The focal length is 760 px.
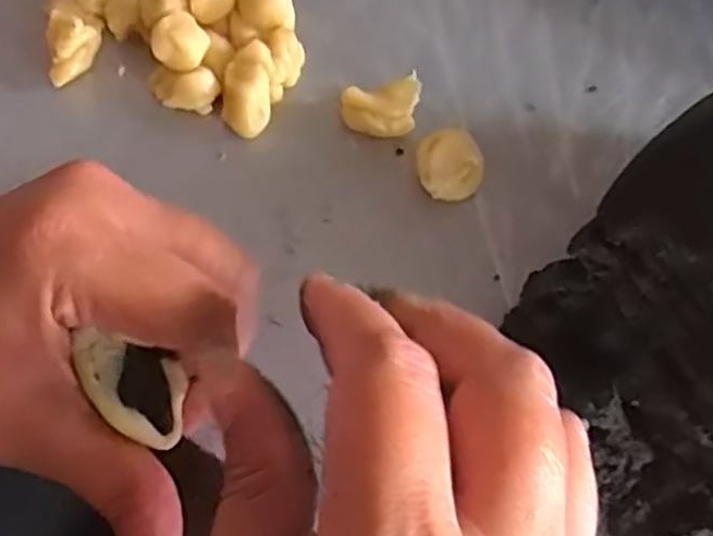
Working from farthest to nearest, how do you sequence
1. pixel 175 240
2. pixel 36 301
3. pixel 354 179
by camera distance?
pixel 354 179 > pixel 175 240 > pixel 36 301

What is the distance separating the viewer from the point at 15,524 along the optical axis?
370mm

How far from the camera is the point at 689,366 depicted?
219 millimetres

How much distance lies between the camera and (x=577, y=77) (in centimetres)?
32.1

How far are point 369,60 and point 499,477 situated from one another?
0.221 metres

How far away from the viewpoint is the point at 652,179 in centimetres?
21.0

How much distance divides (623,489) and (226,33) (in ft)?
0.748

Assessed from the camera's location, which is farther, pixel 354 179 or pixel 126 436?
pixel 354 179

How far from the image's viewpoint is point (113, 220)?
0.204 meters

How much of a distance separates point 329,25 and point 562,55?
0.333ft

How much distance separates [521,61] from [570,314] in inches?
4.86

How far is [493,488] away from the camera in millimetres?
146

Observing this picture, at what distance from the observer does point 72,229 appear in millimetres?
194

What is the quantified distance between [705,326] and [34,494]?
0.322 m

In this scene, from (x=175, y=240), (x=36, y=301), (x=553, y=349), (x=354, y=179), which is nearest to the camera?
(x=36, y=301)

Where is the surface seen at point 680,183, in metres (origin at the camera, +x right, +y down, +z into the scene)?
(0.087, -0.023, 0.202)

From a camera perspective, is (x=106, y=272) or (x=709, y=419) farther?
(x=709, y=419)

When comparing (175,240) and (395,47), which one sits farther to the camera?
(395,47)

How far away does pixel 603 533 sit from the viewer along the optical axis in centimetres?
25.2

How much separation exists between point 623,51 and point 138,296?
0.780 ft

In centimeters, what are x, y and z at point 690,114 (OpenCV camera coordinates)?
(9.3, -4.2, 20.9)

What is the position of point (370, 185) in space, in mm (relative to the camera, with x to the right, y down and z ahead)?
(6, -33, 305)

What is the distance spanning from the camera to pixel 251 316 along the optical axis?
0.756ft
